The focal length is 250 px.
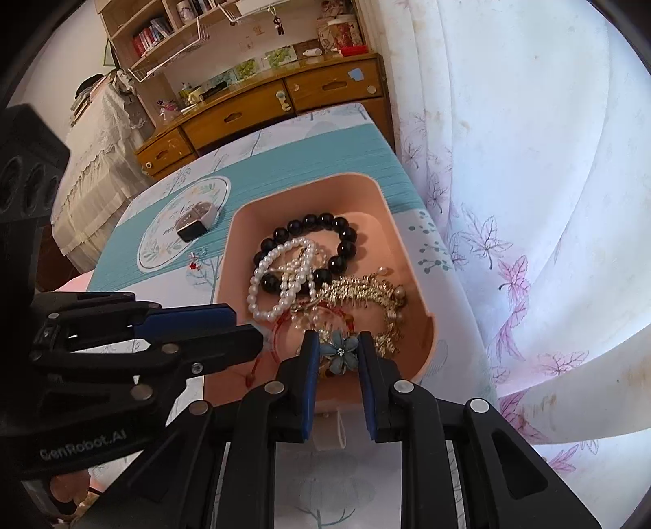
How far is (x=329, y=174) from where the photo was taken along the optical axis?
11.43 inches

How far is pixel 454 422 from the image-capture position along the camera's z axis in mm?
62

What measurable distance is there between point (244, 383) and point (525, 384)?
11.78 inches

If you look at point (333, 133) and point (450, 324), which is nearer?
point (450, 324)

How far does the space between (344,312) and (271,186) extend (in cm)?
21.9

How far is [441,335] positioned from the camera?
0.517 ft

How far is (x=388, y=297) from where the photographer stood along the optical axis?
0.175 m

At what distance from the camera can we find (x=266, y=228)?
239mm

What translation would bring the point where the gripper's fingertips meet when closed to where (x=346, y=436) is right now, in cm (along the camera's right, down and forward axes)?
(0.5, 6.2, 0.6)

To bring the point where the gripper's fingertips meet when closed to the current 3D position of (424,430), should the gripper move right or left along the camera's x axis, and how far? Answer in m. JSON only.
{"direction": "right", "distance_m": 0.023}

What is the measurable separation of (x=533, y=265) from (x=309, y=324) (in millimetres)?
303

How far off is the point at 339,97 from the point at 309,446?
1.005 metres

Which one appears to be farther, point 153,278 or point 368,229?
point 153,278

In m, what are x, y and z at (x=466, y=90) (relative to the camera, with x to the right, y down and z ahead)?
(0.153, -0.222, 0.200)

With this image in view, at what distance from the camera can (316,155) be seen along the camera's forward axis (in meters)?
0.329

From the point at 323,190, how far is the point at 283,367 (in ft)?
0.562

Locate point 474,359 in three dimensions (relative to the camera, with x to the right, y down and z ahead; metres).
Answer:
(0.092, 0.053, 0.142)

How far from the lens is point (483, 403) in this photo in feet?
0.207

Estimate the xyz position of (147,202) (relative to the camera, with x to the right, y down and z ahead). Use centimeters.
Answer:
(-45.6, -18.6, 45.4)

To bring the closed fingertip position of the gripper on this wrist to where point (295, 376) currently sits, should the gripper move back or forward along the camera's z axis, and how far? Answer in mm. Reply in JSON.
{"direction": "back", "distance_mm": 44}

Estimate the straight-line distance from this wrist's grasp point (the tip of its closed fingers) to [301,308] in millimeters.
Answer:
63

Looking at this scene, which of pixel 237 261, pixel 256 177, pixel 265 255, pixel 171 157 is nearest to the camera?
pixel 237 261

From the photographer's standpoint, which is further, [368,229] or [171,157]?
[171,157]

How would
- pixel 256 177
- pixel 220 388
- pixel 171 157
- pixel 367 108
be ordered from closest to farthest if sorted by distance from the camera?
pixel 220 388 < pixel 256 177 < pixel 367 108 < pixel 171 157

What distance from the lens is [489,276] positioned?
1.194 feet

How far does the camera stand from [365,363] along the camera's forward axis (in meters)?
0.094

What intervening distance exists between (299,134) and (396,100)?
36.8cm
